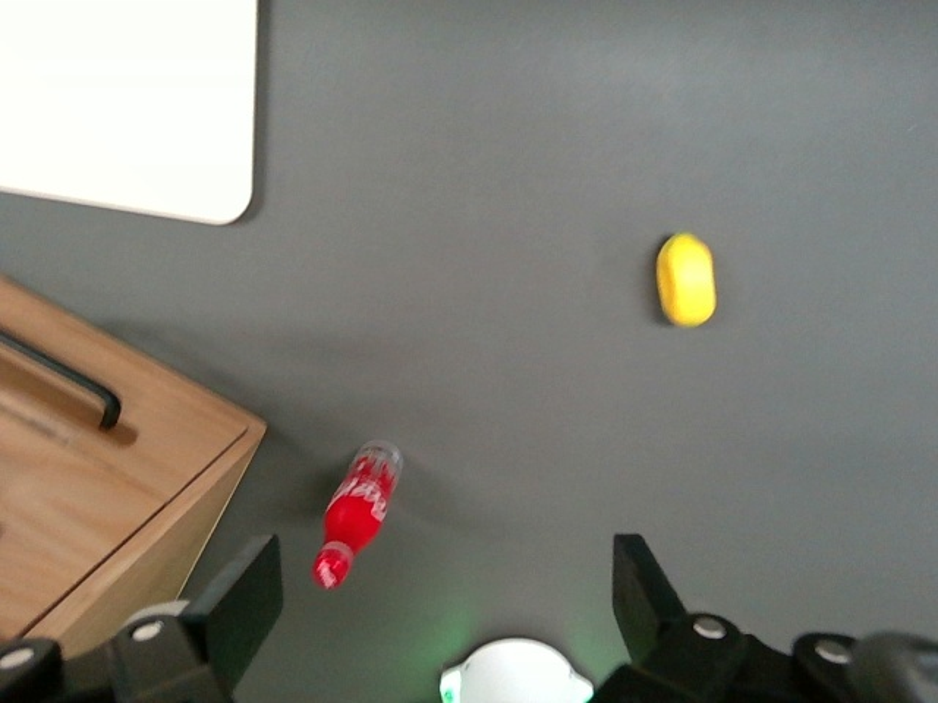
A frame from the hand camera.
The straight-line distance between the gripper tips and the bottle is 0.366 meters.
